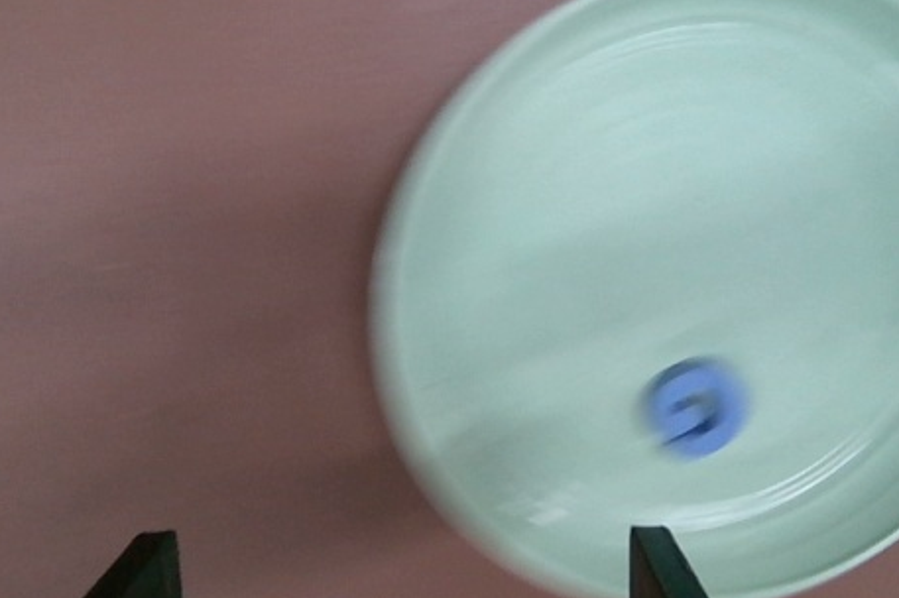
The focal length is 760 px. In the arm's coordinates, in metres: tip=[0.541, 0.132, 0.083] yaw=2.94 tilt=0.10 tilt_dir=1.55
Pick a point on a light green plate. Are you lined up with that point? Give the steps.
Light green plate: at (492, 181)
Where the gripper would land: (412, 421)
Error right in the image ≈ 0.025 m
Error up in the image ≈ 0.068 m
Image right, in the arm's axes = (cos(yaw), sin(yaw)) = (cos(2.94), sin(2.94)) = (-0.980, 0.200)
Image up, in the arm's axes = (-sin(yaw), cos(yaw)) = (-0.200, -0.980)
Move = error right × image right + error up × image up = 0.025 × (-0.980, 0.200) + 0.068 × (-0.200, -0.980) = (-0.038, -0.062) m
New position = tip + move = (0.541, 0.132) + (-0.038, -0.062) = (0.503, 0.070) m
Length of the move = √((-0.038)² + (-0.062)²) = 0.073 m
Lined up (within 0.02 m)? 0.073 ≥ 0.02, so no
